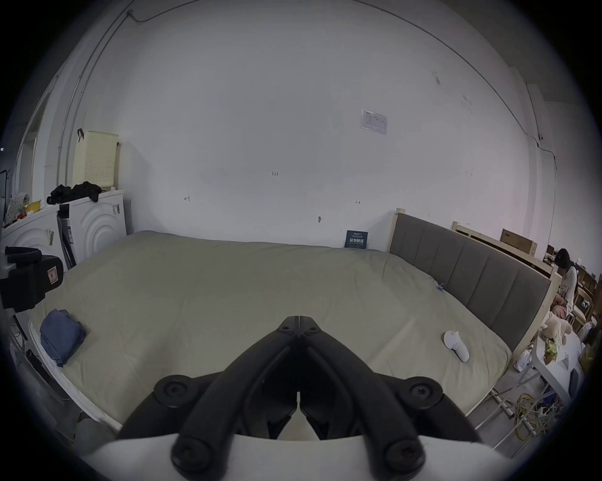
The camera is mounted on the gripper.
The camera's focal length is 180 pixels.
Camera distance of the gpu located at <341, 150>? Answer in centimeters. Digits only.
gpu not visible
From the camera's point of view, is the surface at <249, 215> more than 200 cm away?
no
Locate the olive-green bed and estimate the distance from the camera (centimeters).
<244, 292>, 61.2 cm
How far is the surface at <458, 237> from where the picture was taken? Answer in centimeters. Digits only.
64.0
